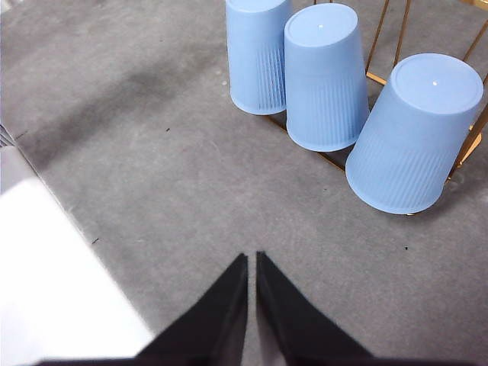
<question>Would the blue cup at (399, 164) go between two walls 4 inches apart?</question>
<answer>yes</answer>
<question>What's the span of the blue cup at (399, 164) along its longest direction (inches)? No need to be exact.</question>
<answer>Somewhere around 5 inches.</answer>
